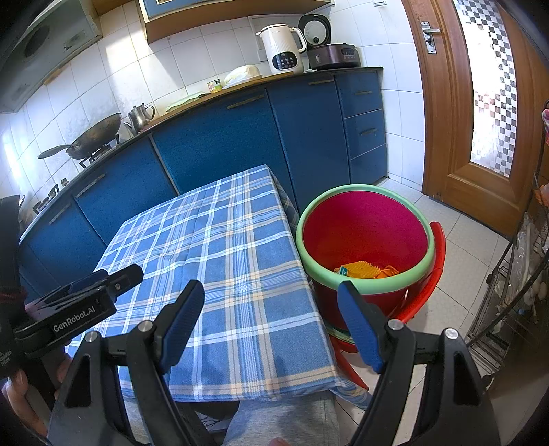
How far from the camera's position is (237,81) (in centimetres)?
87.3

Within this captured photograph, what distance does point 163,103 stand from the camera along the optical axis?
915 mm

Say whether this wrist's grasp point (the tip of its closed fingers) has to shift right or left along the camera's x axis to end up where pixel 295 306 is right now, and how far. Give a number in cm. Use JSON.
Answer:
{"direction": "right", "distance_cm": 2.5}

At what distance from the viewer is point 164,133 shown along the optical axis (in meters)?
0.605

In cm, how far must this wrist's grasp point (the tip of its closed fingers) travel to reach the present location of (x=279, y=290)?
13.6

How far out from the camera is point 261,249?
32.9 cm

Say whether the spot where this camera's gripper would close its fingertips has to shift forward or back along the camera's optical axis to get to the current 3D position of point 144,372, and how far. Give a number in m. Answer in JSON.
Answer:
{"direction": "back", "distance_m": 0.082}

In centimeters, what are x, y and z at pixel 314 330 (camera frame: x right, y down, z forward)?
(4.4, 11.2, 20.4)

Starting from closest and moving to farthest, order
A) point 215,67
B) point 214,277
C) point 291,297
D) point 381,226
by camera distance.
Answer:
point 291,297 < point 214,277 < point 381,226 < point 215,67

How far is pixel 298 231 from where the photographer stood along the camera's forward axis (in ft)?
1.177

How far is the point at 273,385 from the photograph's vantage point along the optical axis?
0.167 meters

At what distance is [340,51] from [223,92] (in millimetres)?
797

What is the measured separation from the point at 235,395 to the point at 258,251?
21.4 cm

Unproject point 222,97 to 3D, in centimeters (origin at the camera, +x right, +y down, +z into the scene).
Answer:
(-18.2, -46.7, 63.9)

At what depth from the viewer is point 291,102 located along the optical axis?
0.767 metres

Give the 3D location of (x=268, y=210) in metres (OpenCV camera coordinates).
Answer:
(-0.009, -0.031, 0.406)

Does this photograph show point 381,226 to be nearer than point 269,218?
No

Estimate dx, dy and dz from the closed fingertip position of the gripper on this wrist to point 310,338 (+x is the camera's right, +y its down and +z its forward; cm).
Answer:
(3.8, 8.2, 7.0)

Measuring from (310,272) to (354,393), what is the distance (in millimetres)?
182

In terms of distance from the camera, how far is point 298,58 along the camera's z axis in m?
0.768

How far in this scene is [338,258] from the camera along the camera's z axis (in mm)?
518

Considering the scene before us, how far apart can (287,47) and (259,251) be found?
977 mm

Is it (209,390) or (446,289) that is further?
(446,289)

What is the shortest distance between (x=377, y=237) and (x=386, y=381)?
0.453m

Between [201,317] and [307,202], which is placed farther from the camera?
[307,202]

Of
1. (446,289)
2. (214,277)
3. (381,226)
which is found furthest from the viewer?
(446,289)

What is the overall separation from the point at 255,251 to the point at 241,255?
2.4cm
